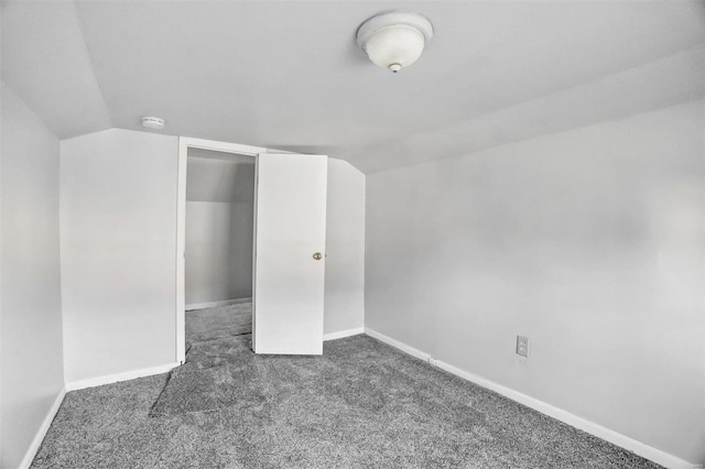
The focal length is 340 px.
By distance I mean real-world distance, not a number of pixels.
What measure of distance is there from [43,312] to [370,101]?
2352mm

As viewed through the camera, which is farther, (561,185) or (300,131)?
(300,131)

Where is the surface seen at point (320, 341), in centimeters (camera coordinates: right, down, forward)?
(-31, 103, 331)

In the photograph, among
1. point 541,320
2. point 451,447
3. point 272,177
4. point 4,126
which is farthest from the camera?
point 272,177

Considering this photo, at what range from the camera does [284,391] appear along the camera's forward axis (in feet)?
8.36

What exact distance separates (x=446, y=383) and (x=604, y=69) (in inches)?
88.5

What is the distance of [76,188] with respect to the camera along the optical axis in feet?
8.43

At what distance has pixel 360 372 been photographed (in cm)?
288

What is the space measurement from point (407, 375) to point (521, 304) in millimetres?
1070

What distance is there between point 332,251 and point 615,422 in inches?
106

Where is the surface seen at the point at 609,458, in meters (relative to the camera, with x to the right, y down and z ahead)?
(1.35, 1.18, 1.81)

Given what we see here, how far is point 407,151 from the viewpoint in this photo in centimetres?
308

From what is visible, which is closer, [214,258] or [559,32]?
[559,32]

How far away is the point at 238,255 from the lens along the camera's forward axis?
5.43 m

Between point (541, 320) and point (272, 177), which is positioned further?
point (272, 177)

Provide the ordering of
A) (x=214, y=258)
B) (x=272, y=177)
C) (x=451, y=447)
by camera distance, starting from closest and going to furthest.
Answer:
(x=451, y=447), (x=272, y=177), (x=214, y=258)

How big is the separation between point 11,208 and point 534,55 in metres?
2.52

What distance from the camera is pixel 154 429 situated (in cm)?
204

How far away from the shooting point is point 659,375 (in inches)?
70.4

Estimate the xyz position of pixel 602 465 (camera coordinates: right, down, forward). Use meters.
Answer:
(1.28, 1.18, 1.76)

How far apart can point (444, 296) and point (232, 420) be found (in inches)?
73.5

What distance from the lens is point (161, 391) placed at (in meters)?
2.54

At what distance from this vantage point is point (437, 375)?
282 centimetres
